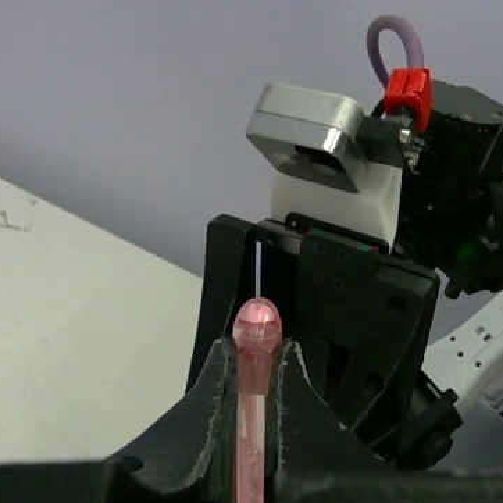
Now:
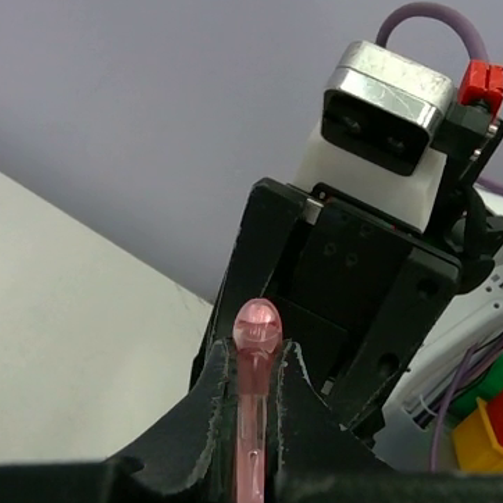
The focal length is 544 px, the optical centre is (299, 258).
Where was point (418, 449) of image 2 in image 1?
out of view
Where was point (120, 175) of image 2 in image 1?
[179, 202]
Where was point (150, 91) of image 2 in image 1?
[198, 117]
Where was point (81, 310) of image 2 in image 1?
[154, 335]
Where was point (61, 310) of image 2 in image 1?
[136, 337]
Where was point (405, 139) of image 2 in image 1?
moved
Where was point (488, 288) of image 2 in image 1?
out of view
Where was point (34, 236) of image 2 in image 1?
[106, 270]
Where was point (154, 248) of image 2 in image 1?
hidden
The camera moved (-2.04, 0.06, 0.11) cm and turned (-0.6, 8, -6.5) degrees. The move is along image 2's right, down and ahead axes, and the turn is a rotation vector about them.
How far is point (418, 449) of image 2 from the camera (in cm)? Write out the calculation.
Same point in image 1: out of view, so can't triangulate
Depth ≈ 80.2 cm
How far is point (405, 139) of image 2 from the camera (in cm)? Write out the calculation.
Same point in image 1: it moved, so can't triangulate
Depth ≈ 19.3 cm
